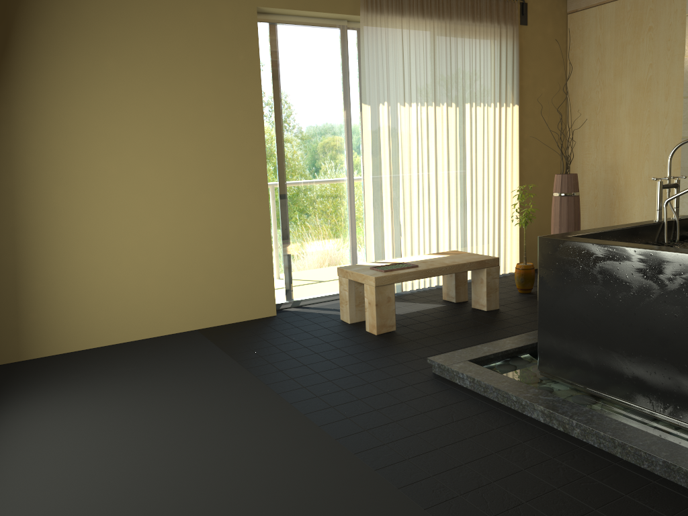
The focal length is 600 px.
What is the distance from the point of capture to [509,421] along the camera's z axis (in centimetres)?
263

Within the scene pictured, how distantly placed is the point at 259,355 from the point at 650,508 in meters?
2.34

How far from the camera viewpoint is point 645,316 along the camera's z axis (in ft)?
8.32

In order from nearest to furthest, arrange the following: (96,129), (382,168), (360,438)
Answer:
(360,438), (96,129), (382,168)

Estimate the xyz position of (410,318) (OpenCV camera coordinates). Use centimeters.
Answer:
(49, 51, 441)

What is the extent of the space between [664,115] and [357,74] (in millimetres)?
2684

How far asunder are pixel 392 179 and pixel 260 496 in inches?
132

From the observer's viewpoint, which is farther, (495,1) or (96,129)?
(495,1)

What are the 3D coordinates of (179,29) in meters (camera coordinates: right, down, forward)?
(-1.13, -1.51, 4.09)

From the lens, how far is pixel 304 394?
3052 mm

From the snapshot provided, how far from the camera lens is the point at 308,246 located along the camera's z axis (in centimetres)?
494

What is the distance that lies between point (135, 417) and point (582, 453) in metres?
2.01

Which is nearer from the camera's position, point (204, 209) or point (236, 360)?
point (236, 360)

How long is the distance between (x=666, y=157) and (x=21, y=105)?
5.02 m

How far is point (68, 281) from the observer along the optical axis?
12.8 feet

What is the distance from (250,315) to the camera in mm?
4564

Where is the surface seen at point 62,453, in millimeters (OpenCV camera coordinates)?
(-1193, 869, 2527)

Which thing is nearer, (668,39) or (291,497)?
(291,497)

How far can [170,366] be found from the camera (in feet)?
11.8

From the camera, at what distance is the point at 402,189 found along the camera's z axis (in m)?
5.11

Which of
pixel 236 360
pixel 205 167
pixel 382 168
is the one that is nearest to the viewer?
pixel 236 360

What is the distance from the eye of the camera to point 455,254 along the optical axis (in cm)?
469

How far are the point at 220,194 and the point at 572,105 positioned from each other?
372 centimetres
